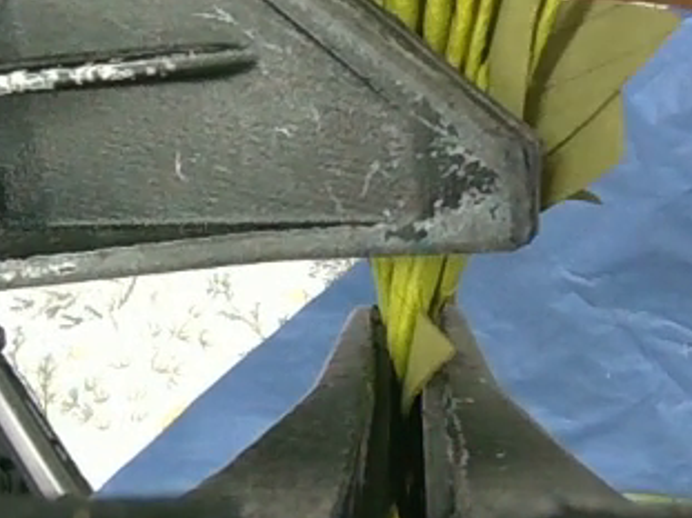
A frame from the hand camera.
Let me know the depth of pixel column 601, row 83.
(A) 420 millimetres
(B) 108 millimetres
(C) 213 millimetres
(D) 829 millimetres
(B)
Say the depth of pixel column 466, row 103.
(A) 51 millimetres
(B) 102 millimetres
(B)
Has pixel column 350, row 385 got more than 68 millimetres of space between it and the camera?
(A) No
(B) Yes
(B)
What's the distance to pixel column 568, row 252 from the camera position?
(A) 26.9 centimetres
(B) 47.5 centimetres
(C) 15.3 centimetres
(B)
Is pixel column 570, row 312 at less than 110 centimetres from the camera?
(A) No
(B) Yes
(B)
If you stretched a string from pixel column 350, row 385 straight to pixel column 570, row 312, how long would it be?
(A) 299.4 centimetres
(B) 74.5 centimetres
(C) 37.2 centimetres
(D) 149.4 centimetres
(C)
